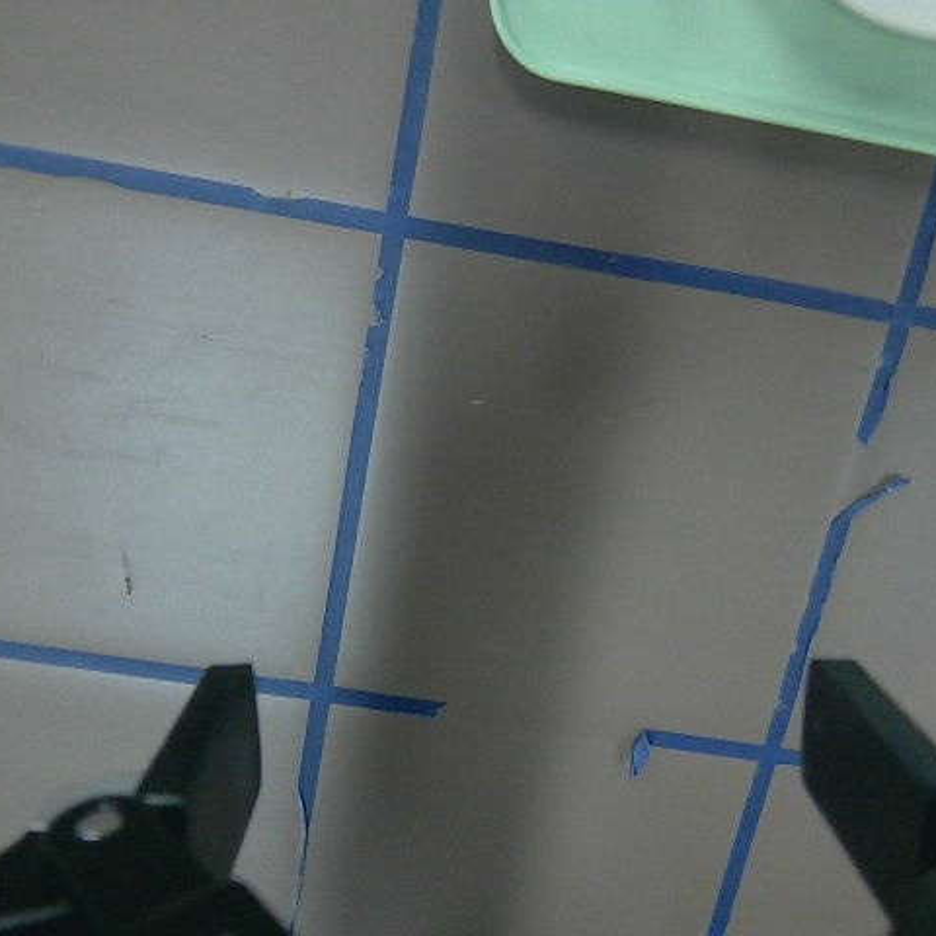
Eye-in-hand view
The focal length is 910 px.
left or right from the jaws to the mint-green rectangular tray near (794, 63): Right.
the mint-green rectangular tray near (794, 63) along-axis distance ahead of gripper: 26.8 cm.
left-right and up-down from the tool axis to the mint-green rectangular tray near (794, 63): Right 12.3 cm, up 15.8 cm.
